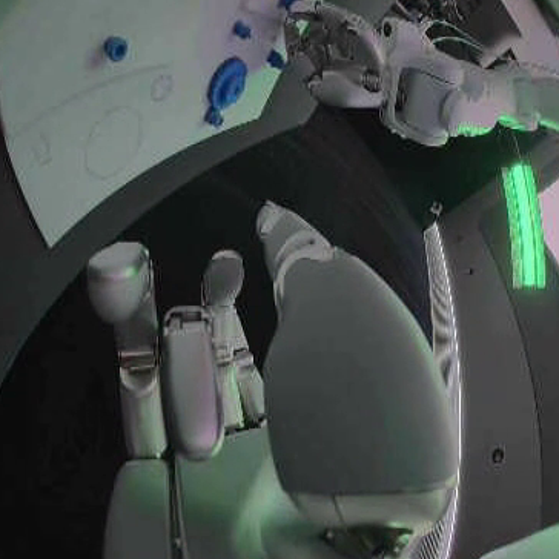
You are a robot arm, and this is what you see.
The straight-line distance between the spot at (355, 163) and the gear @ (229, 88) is 78.8in.
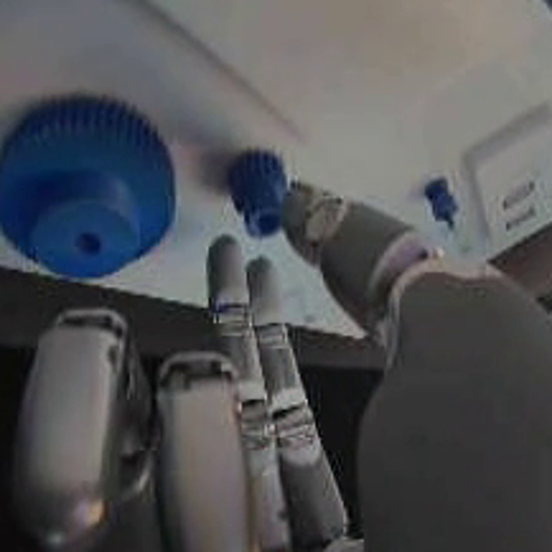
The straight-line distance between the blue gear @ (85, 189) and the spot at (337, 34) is 3.1in.
